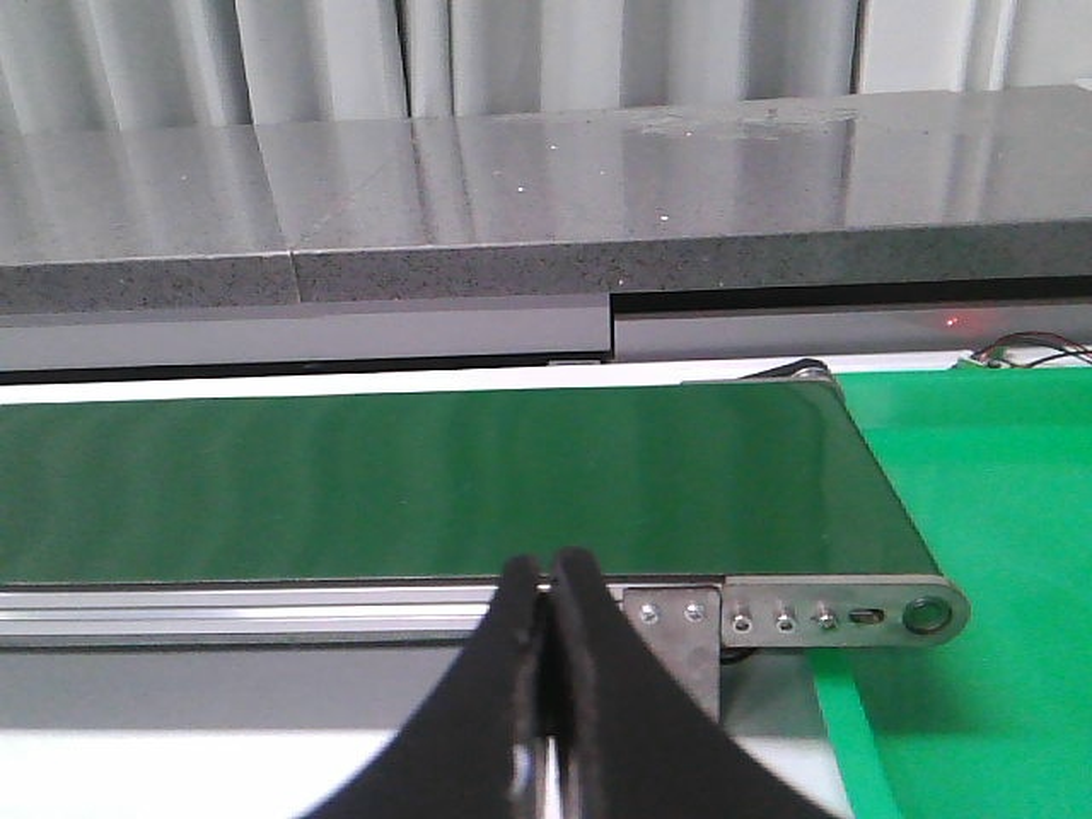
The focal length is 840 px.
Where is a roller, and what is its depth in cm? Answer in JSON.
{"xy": [930, 616], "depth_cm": 28.8}
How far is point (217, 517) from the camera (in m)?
0.343
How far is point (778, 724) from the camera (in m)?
0.321
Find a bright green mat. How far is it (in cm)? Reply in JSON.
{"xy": [981, 514], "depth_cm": 42.3}
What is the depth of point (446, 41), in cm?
107.9
